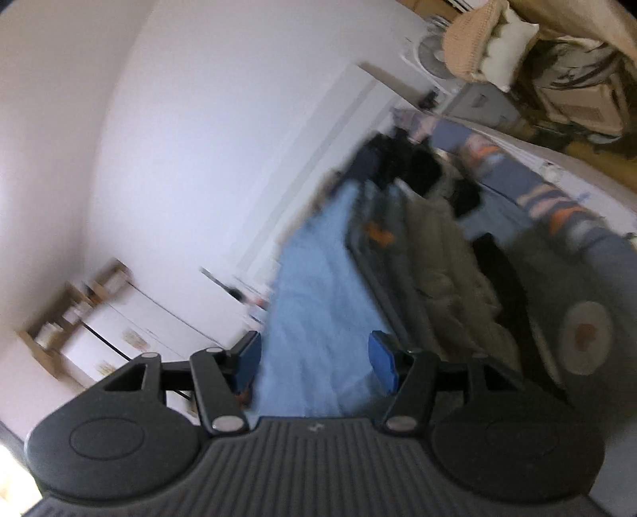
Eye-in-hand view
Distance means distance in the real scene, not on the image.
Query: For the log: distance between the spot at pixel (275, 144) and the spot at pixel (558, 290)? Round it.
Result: Close to 182 centimeters.
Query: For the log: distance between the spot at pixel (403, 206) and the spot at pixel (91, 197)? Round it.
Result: Close to 317 centimeters.
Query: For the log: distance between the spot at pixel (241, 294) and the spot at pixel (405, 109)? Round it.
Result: Close to 205 centimeters.
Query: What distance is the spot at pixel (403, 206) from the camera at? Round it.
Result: Approximately 25 centimeters.
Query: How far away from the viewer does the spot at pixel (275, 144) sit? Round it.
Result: Somewhere near 178 centimeters.
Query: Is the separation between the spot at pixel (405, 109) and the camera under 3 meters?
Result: Yes.
